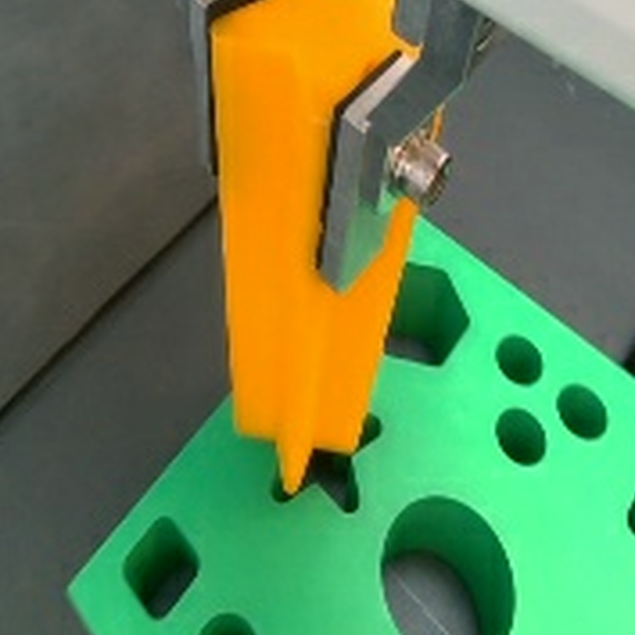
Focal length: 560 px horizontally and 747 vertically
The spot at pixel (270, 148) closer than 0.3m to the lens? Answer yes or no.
yes
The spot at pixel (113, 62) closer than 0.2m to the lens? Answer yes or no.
no
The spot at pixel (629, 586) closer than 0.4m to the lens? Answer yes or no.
yes
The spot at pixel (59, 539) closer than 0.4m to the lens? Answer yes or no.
yes
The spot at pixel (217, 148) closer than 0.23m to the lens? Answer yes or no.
yes
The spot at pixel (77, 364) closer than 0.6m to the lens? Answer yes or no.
yes
